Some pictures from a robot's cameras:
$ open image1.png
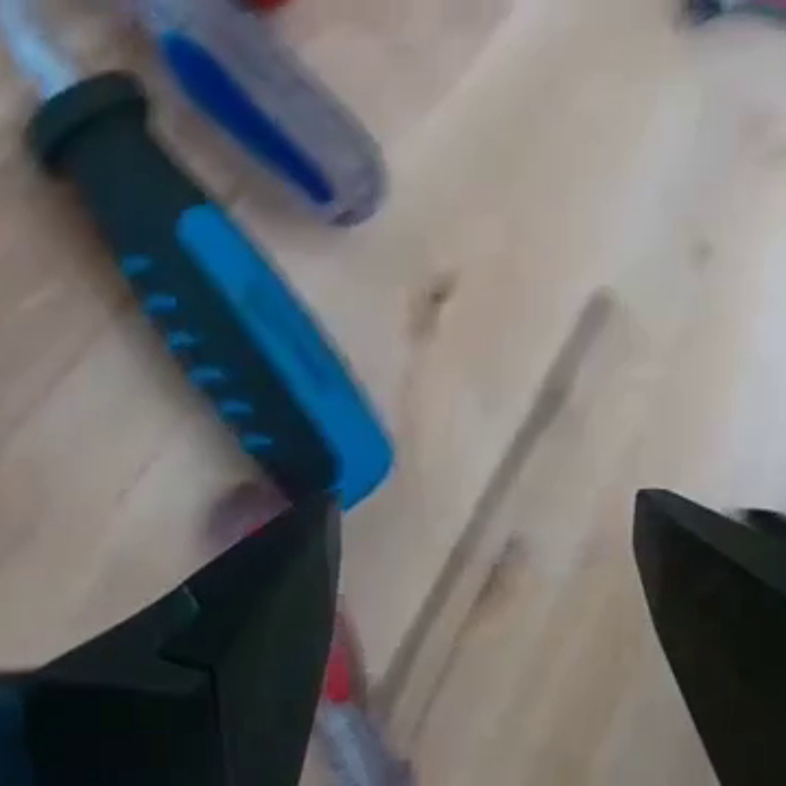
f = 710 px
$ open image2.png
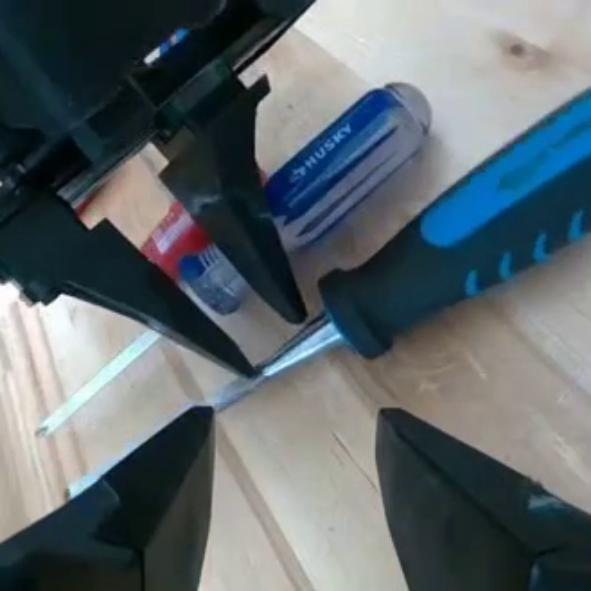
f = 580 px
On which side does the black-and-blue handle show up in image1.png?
left
